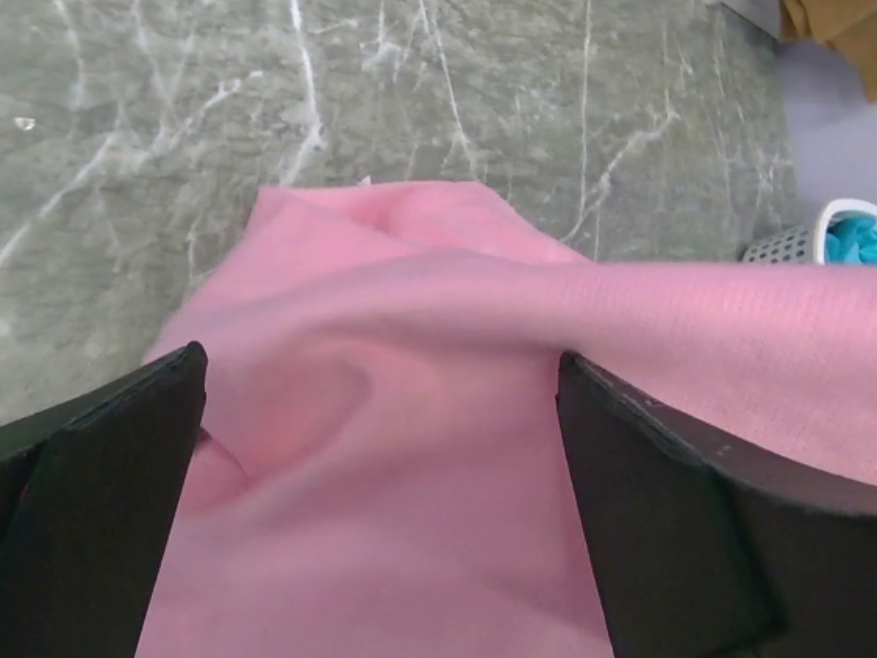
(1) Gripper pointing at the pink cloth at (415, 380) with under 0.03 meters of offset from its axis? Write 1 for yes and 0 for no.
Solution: 1
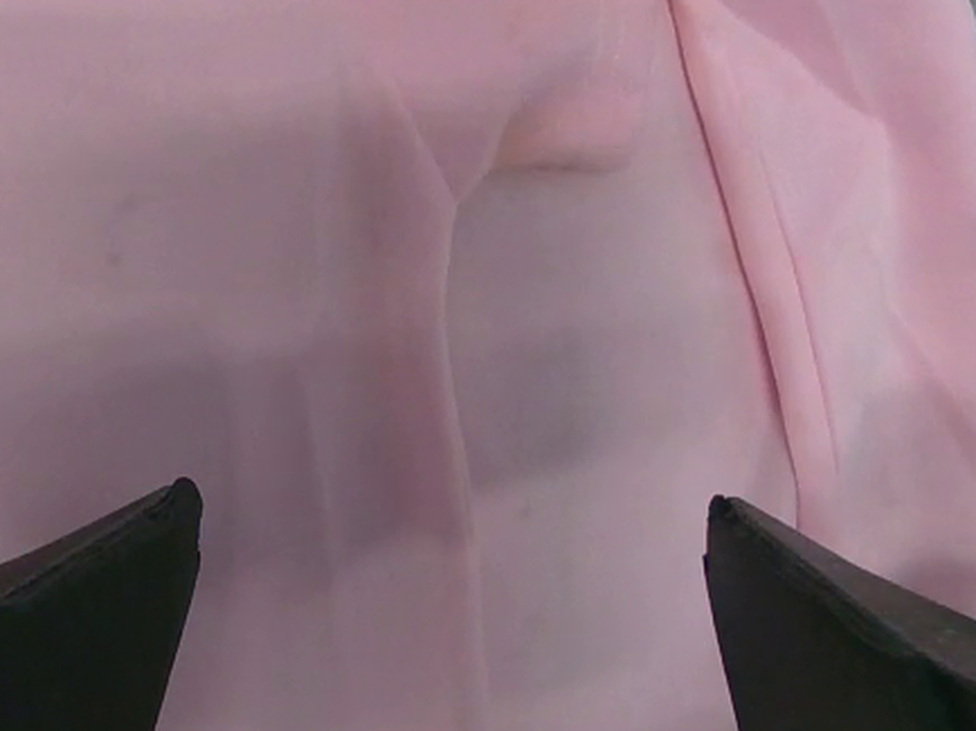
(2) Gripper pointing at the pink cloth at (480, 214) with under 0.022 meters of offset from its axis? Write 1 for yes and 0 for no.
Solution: 1
